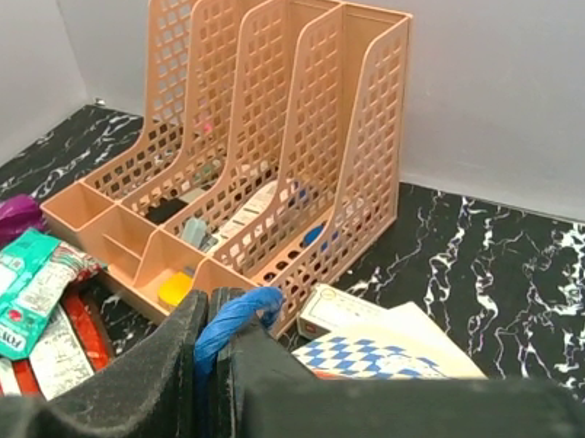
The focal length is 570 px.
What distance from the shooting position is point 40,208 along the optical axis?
707 mm

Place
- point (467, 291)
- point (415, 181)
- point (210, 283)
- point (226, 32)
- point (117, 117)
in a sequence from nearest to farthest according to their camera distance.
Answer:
point (210, 283), point (467, 291), point (226, 32), point (415, 181), point (117, 117)

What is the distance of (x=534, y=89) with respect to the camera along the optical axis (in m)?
0.70

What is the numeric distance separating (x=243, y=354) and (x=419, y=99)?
722mm

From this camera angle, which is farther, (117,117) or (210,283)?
(117,117)

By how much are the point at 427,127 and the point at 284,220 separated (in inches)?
9.76

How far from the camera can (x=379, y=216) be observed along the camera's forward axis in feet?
2.38

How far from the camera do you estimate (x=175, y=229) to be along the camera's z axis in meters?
0.69

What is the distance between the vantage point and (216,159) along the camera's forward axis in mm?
801

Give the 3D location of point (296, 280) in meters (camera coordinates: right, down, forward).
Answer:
(0.003, 0.066, 0.615)

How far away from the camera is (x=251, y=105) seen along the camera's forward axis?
0.69 metres

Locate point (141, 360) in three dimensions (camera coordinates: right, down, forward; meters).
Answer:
(-0.025, 0.024, 0.094)

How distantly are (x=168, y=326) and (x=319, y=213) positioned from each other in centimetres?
65.2

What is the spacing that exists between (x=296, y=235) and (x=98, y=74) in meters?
0.56

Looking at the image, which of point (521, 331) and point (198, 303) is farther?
point (521, 331)

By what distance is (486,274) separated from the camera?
0.69 m

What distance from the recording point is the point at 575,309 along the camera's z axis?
64.3 cm

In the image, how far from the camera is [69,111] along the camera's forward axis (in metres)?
1.04

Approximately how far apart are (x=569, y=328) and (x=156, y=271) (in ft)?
1.50

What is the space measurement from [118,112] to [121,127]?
52 mm

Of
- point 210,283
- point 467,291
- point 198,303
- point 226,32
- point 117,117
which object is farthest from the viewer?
point 117,117

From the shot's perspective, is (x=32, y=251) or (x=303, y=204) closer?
(x=32, y=251)

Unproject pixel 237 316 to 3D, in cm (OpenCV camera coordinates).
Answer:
(-1.1, 2.0, 11.5)
